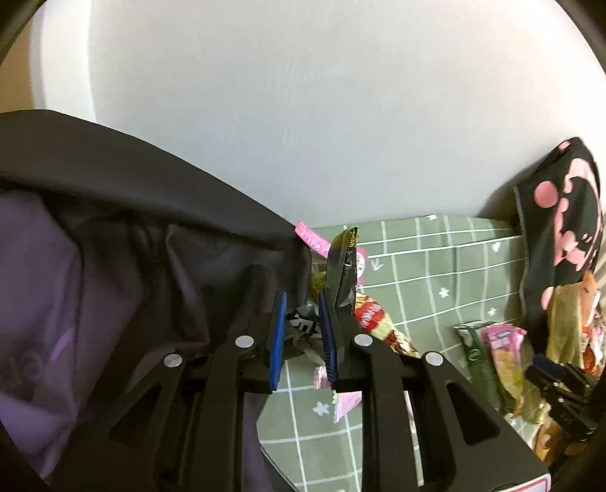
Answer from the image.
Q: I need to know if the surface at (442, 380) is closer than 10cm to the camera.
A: Yes
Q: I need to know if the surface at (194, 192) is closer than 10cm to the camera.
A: No
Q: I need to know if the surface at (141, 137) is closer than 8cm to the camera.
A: No
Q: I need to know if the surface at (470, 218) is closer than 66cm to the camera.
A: Yes
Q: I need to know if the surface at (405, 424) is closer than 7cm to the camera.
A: Yes
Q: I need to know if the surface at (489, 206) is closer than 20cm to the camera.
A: No
